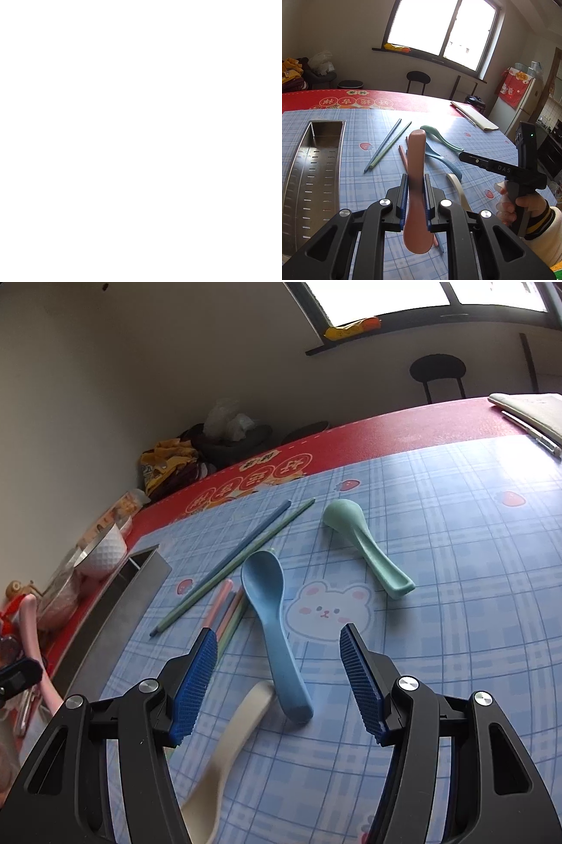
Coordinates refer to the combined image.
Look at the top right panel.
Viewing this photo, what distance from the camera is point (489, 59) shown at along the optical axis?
4.819 ft

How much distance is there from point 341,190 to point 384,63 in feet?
4.053

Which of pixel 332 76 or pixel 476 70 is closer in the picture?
pixel 332 76

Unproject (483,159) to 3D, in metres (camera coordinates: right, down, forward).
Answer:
(0.103, 0.032, 0.203)

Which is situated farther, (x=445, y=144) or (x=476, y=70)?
(x=476, y=70)

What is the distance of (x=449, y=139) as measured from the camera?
0.404 meters

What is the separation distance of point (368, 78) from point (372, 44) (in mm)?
348

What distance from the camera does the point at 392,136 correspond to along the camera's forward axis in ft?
1.094

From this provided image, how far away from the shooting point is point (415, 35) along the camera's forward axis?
1.103m

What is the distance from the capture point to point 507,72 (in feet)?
4.945

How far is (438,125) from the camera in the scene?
0.453m

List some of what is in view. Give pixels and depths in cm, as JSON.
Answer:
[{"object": "pink spoon", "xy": [415, 172], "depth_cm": 11.1}, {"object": "red table", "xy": [373, 99], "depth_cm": 48.1}, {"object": "pen", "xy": [468, 118], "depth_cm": 59.6}, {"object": "steel utensil tray", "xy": [308, 179], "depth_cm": 16.1}]

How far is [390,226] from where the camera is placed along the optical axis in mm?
61

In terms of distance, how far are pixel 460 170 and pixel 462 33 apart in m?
1.771

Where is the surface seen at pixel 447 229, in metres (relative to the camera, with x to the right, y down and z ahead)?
(0.015, 0.050, 0.062)

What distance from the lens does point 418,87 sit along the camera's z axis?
1.342 m

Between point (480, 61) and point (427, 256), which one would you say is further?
point (480, 61)

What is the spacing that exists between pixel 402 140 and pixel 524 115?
6.346 ft
